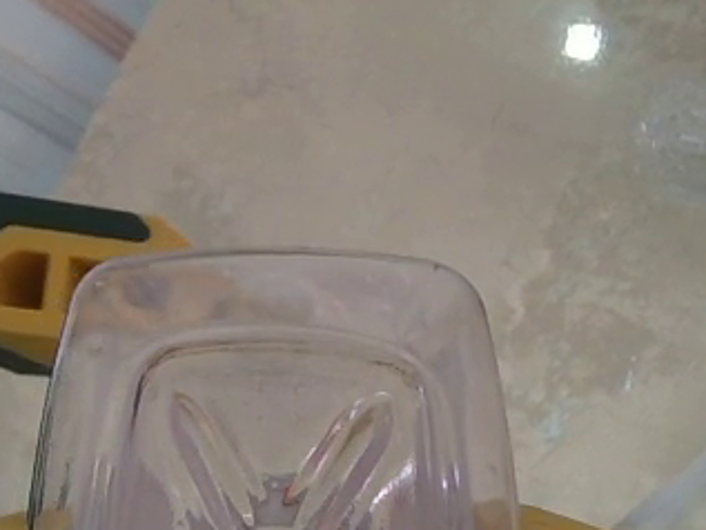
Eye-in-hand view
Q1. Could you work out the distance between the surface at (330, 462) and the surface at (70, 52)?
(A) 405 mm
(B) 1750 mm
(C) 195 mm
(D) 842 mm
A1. (D)

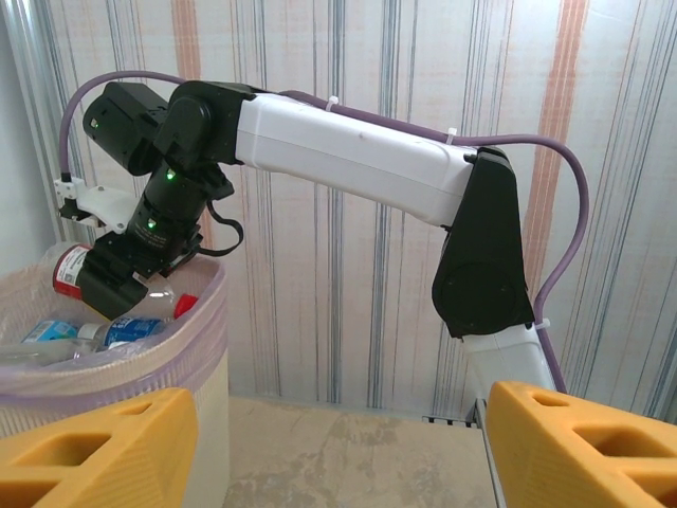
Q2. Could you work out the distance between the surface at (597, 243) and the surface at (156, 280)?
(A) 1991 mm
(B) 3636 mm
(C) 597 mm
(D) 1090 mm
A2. (C)

